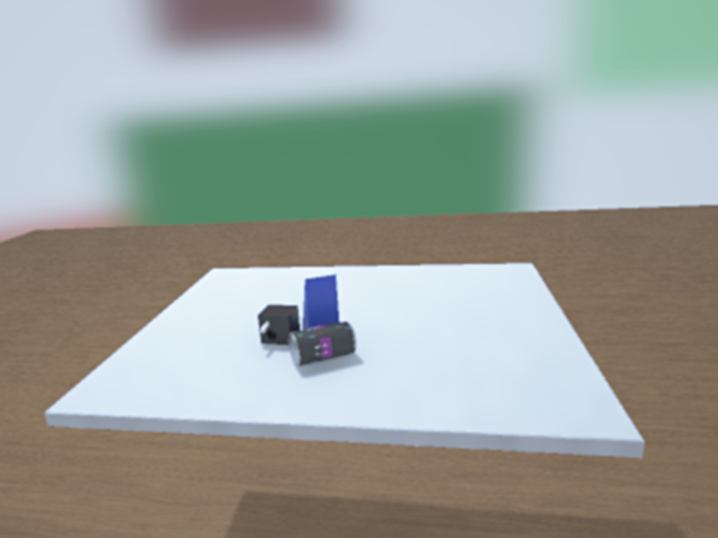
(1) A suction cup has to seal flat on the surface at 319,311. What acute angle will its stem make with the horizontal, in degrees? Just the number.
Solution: 0
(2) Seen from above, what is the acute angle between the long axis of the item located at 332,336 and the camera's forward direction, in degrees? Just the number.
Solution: 68
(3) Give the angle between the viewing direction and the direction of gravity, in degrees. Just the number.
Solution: 71
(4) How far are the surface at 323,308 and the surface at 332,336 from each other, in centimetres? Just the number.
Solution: 7.9
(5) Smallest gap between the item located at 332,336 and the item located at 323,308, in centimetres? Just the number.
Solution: 1.1
